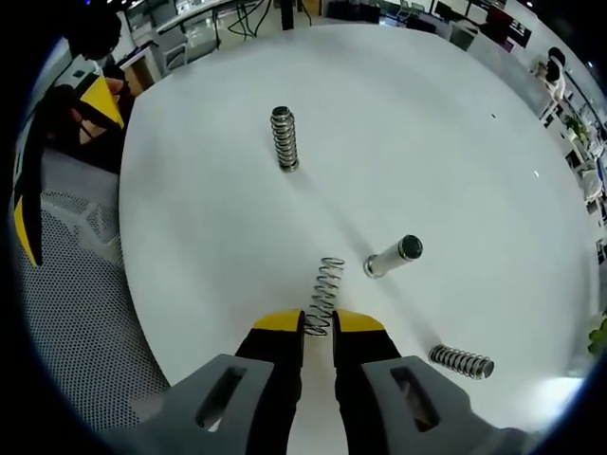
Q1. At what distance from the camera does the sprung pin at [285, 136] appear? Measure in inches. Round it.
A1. about 5 inches

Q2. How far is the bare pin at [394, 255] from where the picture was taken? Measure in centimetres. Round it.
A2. about 9 centimetres

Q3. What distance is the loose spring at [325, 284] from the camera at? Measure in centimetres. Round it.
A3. about 13 centimetres

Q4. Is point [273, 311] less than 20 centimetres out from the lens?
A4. yes

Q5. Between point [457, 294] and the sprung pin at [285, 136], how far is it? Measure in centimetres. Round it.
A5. about 18 centimetres

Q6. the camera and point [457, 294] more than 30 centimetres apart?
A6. no

